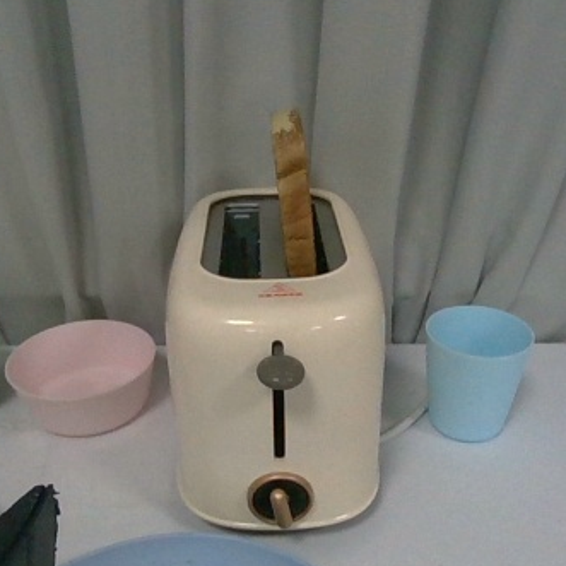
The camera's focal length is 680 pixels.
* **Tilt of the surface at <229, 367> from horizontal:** 82°
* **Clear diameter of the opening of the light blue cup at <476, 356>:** 2.6 inches
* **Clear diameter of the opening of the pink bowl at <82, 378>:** 4.3 inches
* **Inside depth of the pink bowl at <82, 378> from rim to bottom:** 1.7 inches
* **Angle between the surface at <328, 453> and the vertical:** 4°
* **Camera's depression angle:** 26°
